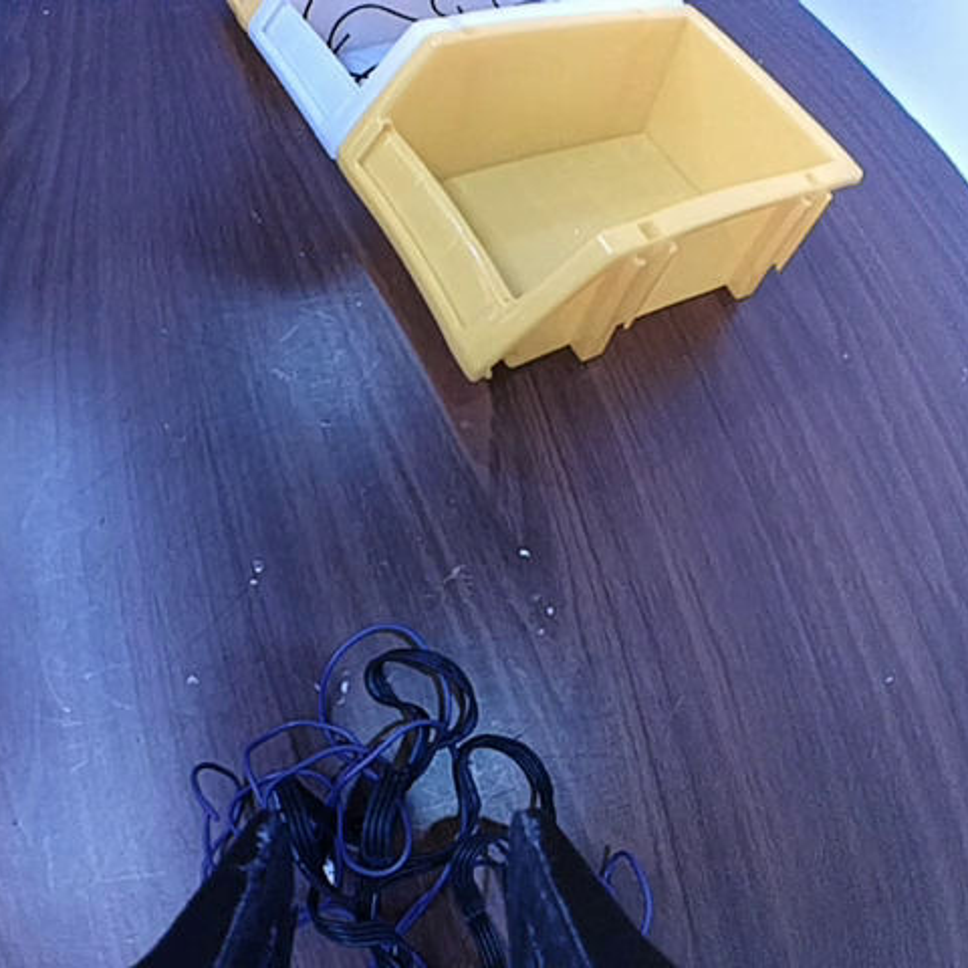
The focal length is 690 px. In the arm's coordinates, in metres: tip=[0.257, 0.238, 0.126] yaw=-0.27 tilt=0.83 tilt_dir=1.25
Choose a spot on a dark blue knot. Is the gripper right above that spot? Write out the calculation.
Dark blue knot: pixel (380, 767)
Spot straight below the gripper: (381, 807)
Gap right in the image ≈ 0.000 m
Gap up in the image ≈ 0.012 m
Image right, in the arm's axes = (cos(yaw), sin(yaw)) = (cos(-0.27), sin(-0.27)) = (0.964, -0.267)
Image up, in the arm's axes = (-sin(yaw), cos(yaw)) = (0.267, 0.964)
Move = gap right × image right + gap up × image up = 0.000 × (0.964, -0.267) + 0.012 × (0.267, 0.964) = (0.003, 0.012) m
New position = tip + move = (0.257, 0.238) + (0.003, 0.012) = (0.260, 0.250) m
Length of the move = √(0.003² + 0.012²) = 0.012 m
Lined up (within 0.02 m)? 0.012 < 0.02, so yes
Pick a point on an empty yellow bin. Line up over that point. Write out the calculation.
Empty yellow bin: pixel (581, 202)
Spot straight below the gripper: (381, 807)
Gap right in the image ≈ 0.095 m
Gap up in the image ≈ 0.246 m
Image right, in the arm's axes = (cos(yaw), sin(yaw)) = (cos(-0.27), sin(-0.27)) = (0.964, -0.267)
Image up, in the arm's axes = (-sin(yaw), cos(yaw)) = (0.267, 0.964)
Move = gap right × image right + gap up × image up = 0.095 × (0.964, -0.267) + 0.246 × (0.267, 0.964) = (0.157, 0.212) m
New position = tip + move = (0.257, 0.238) + (0.157, 0.212) = (0.414, 0.450) m
Length of the move = √(0.157² + 0.212²) = 0.264 m
Lined up before moving (within 0.02 m)? 0.264 ≥ 0.02, so no
